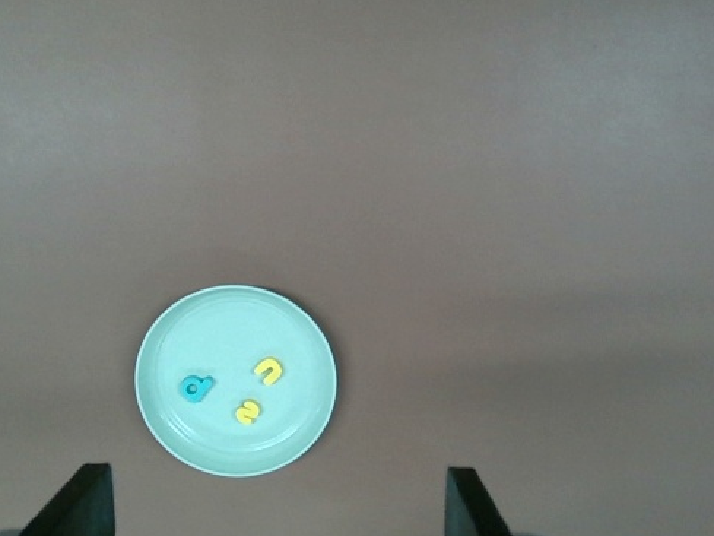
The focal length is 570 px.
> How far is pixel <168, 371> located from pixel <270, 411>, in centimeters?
11.1cm
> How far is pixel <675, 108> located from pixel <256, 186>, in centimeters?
41.2cm
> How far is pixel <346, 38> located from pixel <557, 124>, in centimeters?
21.8cm
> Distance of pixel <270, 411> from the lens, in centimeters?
57.5cm
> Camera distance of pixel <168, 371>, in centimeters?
55.9cm
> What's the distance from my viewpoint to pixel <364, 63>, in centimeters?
53.8cm
